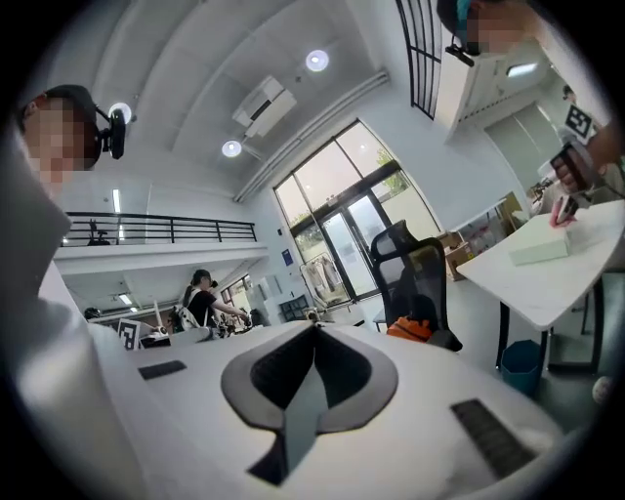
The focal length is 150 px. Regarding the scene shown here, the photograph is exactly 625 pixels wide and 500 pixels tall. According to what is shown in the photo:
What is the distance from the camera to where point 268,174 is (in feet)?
14.617

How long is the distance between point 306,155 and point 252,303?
5.243 metres

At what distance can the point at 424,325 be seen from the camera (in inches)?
20.76

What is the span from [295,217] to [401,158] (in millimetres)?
3343

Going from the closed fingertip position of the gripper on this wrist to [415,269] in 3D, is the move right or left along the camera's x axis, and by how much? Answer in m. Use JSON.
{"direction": "right", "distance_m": 0.554}

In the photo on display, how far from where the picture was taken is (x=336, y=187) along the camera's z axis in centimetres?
390.6

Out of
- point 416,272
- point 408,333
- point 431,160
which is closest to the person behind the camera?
point 408,333

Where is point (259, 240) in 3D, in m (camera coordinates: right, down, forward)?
(-1.889, -0.199, 4.992)

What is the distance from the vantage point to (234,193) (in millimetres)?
4991

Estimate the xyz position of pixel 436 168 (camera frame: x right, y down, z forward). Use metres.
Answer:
(2.611, -1.659, 2.376)

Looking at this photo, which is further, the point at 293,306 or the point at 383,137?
the point at 293,306

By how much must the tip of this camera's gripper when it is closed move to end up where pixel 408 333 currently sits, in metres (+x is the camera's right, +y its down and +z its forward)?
(0.453, 0.354, 0.452)

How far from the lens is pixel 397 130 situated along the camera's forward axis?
105.60 inches

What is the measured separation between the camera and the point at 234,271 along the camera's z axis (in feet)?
19.002

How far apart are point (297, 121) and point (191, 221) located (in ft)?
14.376

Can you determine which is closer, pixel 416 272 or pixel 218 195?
pixel 416 272

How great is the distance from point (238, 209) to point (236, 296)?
4046 millimetres

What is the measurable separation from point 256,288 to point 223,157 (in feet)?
15.335

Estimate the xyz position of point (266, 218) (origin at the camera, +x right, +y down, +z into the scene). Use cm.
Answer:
(-159.0, -95.2, 481.0)

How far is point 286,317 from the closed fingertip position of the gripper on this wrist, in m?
4.694

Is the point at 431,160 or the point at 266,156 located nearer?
the point at 431,160

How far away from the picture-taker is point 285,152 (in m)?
3.987

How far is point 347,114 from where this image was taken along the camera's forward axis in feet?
10.621

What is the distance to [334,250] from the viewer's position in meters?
3.986

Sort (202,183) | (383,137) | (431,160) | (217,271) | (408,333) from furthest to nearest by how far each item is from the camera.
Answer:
(217,271) → (202,183) → (383,137) → (431,160) → (408,333)

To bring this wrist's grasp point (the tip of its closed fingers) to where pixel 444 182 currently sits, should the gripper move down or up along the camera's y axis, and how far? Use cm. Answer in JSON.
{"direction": "up", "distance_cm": 139.2}

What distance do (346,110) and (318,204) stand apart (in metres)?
2.883
